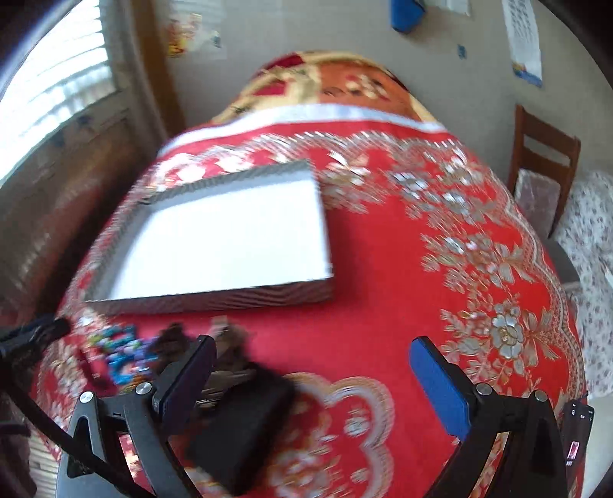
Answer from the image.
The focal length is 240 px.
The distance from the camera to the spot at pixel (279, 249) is 268 millimetres.
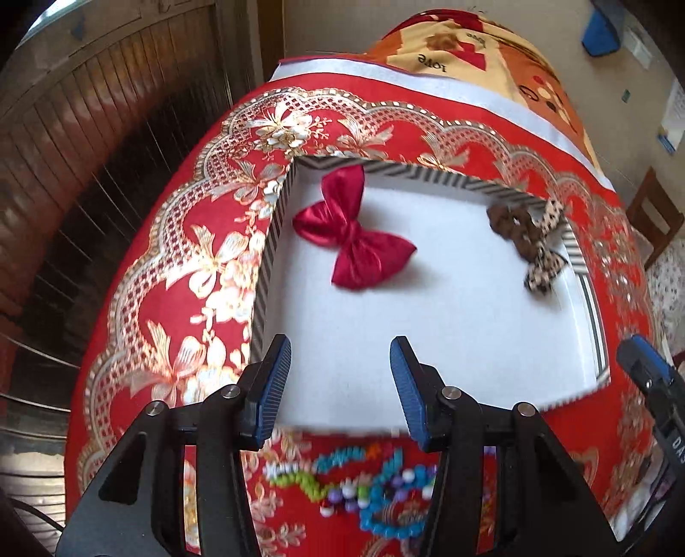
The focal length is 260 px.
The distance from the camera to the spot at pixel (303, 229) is 222 millimetres.
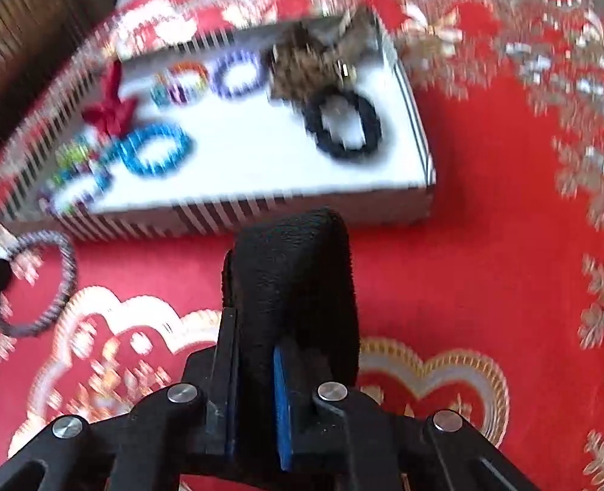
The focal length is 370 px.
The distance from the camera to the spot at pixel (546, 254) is 192 millimetres.
